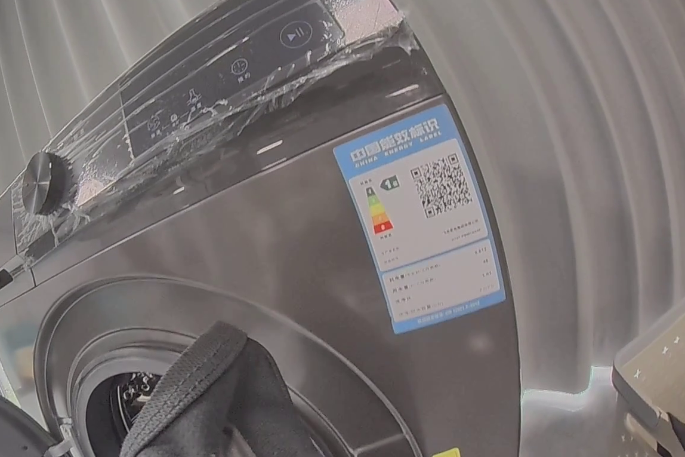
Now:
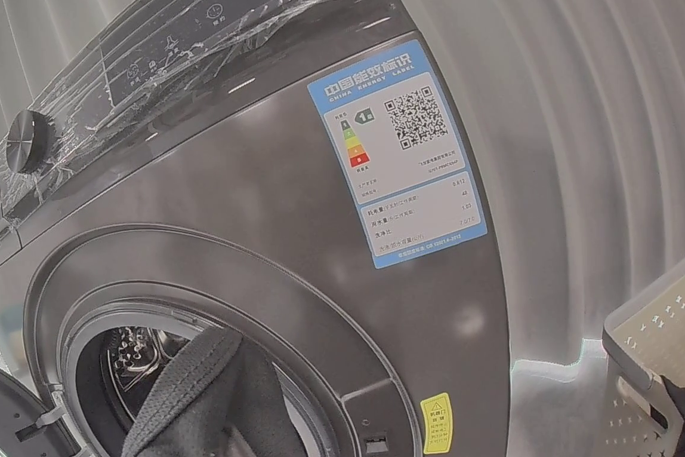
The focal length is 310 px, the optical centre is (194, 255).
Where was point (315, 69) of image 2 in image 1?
[342, 132]
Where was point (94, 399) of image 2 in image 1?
[104, 438]
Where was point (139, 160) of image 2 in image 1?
[160, 213]
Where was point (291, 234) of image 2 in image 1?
[311, 296]
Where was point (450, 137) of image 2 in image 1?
[474, 205]
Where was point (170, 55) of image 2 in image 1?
[193, 110]
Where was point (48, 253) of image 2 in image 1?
[63, 294]
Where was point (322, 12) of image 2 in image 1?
[350, 76]
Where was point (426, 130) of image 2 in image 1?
[451, 198]
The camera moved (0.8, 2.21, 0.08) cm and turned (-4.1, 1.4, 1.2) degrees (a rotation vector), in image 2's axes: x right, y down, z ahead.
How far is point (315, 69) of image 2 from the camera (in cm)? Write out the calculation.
Same point in image 1: (342, 132)
Lens distortion: too large to triangulate
Depth ≈ 14.3 cm
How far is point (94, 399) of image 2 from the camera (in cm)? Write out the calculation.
Same point in image 1: (104, 438)
Lens distortion: too large to triangulate
Depth ≈ 38.9 cm
